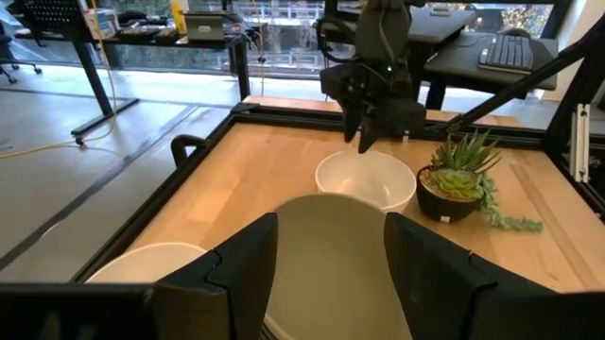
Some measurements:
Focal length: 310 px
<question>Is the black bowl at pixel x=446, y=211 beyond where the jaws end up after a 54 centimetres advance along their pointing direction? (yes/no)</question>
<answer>No</answer>
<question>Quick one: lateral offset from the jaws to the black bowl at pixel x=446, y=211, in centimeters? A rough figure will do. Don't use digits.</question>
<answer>Right twenty centimetres</answer>
